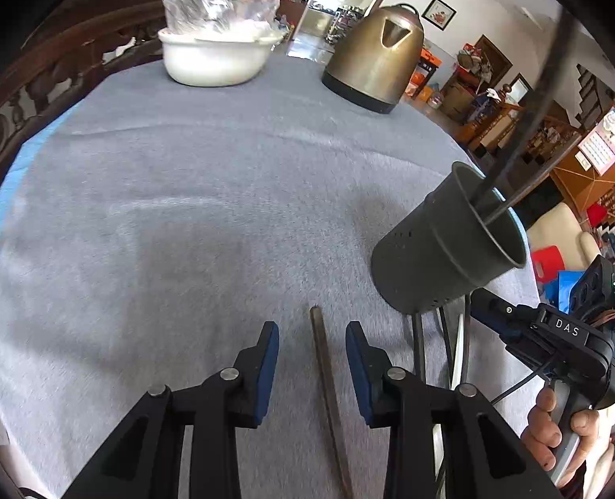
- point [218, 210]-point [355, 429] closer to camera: point [355, 429]
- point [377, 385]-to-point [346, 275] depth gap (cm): 10.8
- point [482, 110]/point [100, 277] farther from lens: point [482, 110]
